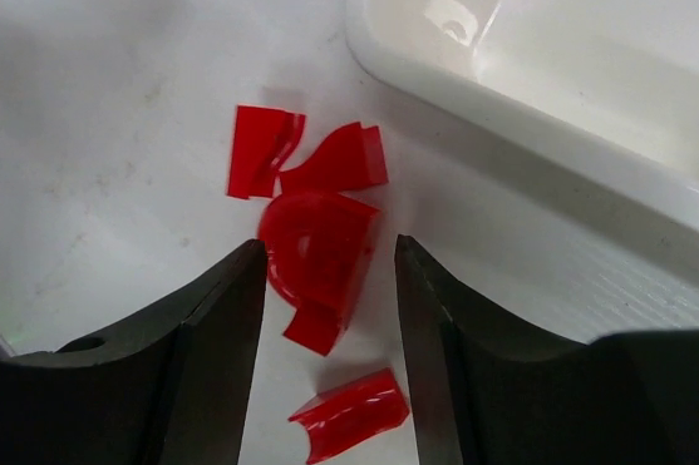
**How far ahead of your fingertips is the red legos located at x=338, y=158, counting only the way the gripper faces in cm?**
2.2 cm

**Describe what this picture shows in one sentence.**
Two black gripper fingers reach over a pale surface with several glossy red pieces on it, next to the edge of a white tray or container.

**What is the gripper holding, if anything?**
Nothing; the jaws are open.

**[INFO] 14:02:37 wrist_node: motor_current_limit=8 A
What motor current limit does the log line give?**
8 A

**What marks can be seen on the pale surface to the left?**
It has faint, darkish smudges and specks.

